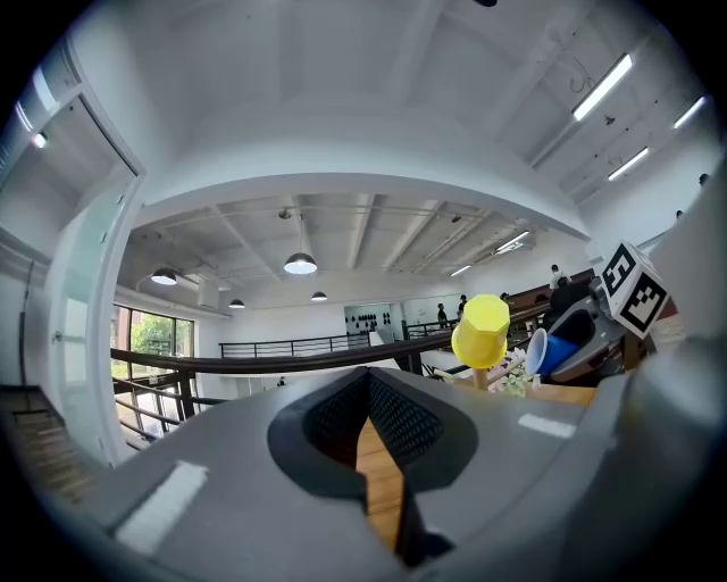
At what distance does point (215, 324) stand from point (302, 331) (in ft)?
11.94

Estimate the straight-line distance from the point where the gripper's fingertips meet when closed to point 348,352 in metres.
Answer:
0.79

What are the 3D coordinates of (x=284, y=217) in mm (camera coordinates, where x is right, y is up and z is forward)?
(-1242, 1044, 2370)

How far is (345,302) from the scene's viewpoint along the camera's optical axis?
6.86 metres

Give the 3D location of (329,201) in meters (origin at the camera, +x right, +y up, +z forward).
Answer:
(-0.756, 1.775, 3.351)

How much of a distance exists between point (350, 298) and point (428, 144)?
19.777 ft

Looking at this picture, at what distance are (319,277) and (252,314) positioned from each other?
3107mm

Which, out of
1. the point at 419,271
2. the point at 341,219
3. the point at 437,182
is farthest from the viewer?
the point at 419,271

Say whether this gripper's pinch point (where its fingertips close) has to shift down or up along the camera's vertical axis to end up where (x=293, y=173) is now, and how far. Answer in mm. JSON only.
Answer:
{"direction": "up", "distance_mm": 841}

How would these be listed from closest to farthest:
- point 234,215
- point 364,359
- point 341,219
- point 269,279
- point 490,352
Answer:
point 490,352
point 364,359
point 234,215
point 341,219
point 269,279

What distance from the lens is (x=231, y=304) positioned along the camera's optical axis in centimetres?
484.6

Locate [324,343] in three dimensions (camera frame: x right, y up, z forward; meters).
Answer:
(-1.650, -2.303, 6.486)

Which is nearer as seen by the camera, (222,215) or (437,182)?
(437,182)

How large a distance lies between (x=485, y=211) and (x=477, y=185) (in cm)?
313.7

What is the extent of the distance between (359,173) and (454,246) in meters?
5.42

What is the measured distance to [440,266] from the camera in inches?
264.21

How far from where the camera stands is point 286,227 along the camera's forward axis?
3.80 m

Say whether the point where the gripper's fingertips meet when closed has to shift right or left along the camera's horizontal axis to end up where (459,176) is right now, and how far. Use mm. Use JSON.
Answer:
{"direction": "right", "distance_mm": 881}

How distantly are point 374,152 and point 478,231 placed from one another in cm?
485.1

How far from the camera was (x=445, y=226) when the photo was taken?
4520 millimetres

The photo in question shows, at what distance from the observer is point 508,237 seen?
469.7 cm

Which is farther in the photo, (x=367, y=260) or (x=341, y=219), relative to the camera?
(x=367, y=260)

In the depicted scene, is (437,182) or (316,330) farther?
(316,330)

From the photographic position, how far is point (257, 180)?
3.219ft

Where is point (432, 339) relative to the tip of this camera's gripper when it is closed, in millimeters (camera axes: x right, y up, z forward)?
(374, -255, 816)

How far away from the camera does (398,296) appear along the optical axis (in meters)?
7.42

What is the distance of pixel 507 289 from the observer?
5445mm
